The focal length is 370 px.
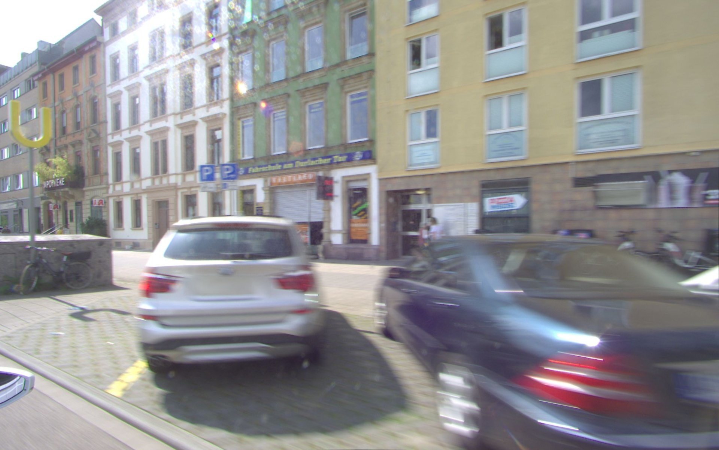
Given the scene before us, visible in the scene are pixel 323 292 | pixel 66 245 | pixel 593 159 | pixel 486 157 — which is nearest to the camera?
pixel 323 292

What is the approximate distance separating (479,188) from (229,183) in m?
8.40

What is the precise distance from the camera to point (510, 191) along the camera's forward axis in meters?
12.5

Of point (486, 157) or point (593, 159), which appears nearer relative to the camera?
point (593, 159)

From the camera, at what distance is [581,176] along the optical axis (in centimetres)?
1138

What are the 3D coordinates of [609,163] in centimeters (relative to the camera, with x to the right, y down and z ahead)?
(746, -196, 1099)

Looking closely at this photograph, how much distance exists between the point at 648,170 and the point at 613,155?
954 mm

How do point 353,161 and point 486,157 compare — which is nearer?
point 486,157

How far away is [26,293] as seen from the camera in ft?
28.5

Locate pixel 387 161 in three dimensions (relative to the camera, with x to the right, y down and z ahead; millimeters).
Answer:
(1105, -2732, 14890)

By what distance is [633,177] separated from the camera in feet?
34.9

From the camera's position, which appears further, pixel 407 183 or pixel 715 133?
pixel 407 183

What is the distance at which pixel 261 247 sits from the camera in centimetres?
362

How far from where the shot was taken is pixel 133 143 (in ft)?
85.2

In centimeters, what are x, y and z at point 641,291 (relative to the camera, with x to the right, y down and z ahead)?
(182, 37, 238)

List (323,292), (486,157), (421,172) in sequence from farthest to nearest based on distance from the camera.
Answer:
(421,172), (486,157), (323,292)

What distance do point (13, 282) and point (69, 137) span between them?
97.0 ft

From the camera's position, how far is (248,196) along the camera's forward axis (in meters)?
20.0

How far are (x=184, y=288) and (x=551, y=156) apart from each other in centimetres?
1174

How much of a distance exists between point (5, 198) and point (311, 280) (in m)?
54.1

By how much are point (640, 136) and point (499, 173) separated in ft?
12.9

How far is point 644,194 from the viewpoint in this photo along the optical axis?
10.5 meters

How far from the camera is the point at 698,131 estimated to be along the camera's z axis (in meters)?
9.84
